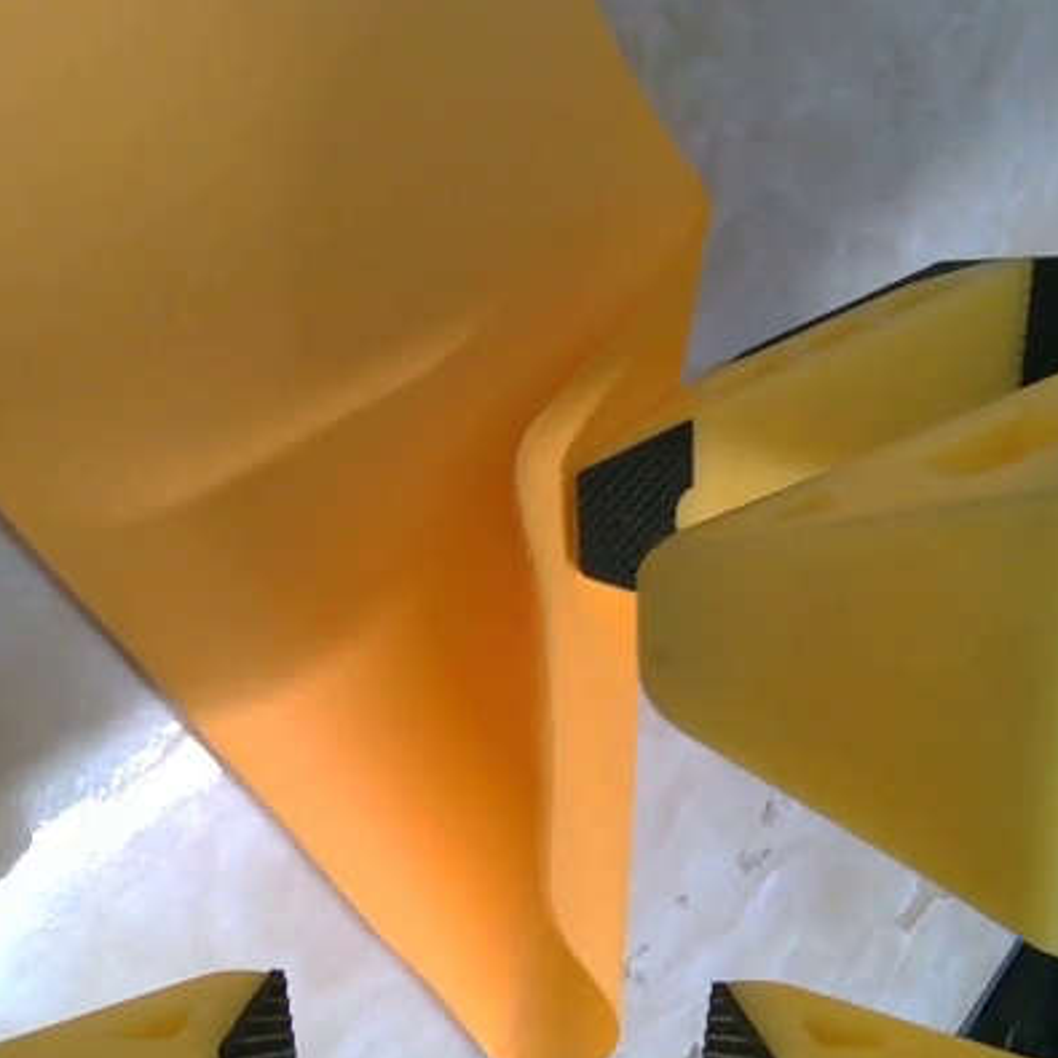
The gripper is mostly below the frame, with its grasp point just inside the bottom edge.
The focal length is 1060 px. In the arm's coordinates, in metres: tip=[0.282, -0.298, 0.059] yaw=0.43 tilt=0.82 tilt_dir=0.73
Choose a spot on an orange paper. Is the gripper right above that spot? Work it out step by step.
Orange paper: at (274, 298)
Spot straight below the gripper: (229, 871)
Error right in the image ≈ 0.009 m
Error up in the image ≈ 0.065 m
Image right, in the arm's axes = (cos(yaw), sin(yaw)) = (cos(0.43), sin(0.43)) = (0.909, 0.417)
Image up, in the arm's axes = (-sin(yaw), cos(yaw)) = (-0.417, 0.909)
Move = error right × image right + error up × image up = 0.009 × (0.909, 0.417) + 0.065 × (-0.417, 0.909) = (-0.019, 0.063) m
Target = tip + move = (0.282, -0.298) + (-0.019, 0.063) = (0.263, -0.235) m
Distance to move = √((-0.019)² + 0.063²) = 0.066 m
Lined up (within 0.02 m)? 0.066 ≥ 0.02, so no
